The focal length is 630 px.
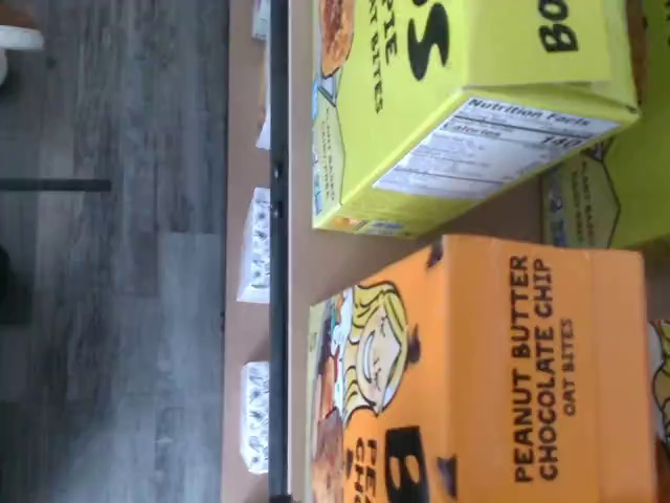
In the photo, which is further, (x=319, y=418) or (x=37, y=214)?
(x=37, y=214)

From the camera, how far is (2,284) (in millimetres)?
881

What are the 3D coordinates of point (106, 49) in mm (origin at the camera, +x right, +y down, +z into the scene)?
(-379, -340, 1015)

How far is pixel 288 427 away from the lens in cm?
27.2

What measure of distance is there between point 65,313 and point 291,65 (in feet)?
2.48

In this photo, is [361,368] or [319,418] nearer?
[361,368]

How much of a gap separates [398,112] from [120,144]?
2.943 feet

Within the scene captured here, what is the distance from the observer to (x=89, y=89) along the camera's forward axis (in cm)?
99.7

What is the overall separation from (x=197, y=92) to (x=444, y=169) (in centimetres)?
91.3

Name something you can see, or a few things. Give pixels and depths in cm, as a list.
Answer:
- orange box [492,367]: 13.2 cm
- lime box [461,105]: 15.1 cm

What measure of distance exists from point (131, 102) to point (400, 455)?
38.40 inches

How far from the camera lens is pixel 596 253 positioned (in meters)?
0.14

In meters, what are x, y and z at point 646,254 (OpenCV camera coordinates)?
(0.123, -0.004, 0.258)

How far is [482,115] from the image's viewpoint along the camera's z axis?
156 mm

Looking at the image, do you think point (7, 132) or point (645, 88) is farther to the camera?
point (7, 132)

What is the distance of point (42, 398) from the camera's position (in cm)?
90.1

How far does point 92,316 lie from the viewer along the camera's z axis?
0.94 metres

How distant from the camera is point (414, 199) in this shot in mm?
228
